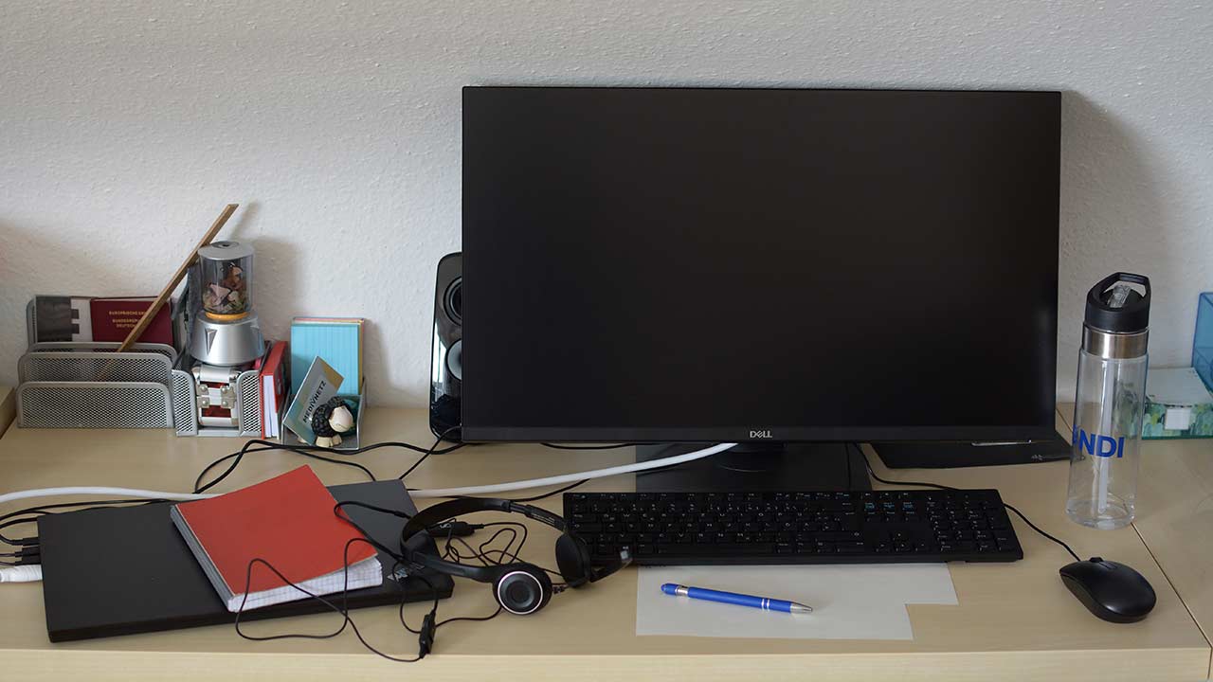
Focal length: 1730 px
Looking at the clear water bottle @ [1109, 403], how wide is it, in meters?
About 0.065 meters.

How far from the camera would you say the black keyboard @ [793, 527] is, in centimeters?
About 165.8 centimeters.

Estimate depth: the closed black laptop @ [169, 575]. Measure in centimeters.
About 157.0 centimeters.

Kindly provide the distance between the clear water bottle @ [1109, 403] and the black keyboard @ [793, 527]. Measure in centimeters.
About 33.8 centimeters.

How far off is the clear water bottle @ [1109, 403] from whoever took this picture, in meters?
About 1.696 meters.

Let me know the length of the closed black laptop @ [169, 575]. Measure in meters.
About 0.353 meters.

